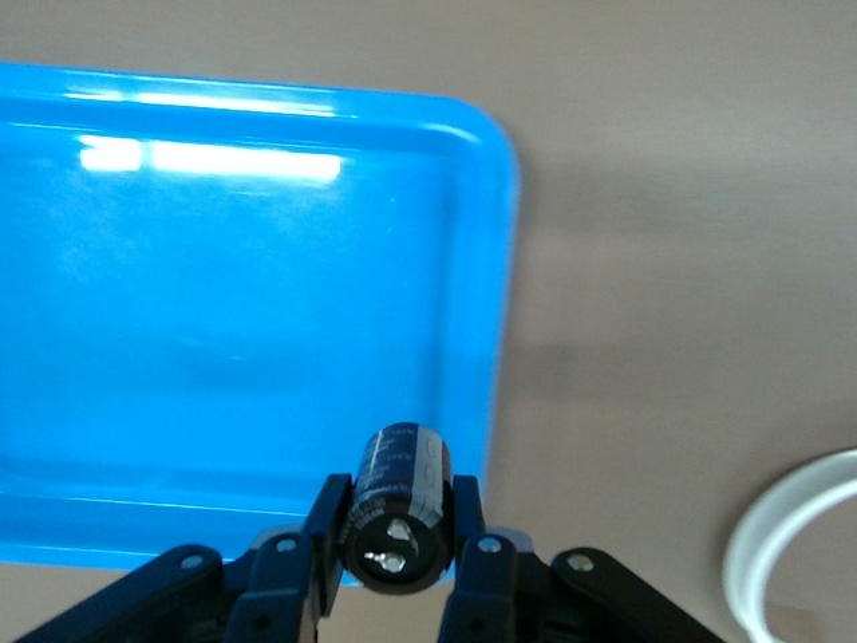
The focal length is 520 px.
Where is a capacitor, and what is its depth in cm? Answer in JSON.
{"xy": [398, 509], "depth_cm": 12.6}
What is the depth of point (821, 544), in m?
0.33
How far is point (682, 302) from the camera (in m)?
0.28
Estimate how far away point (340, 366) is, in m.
0.29
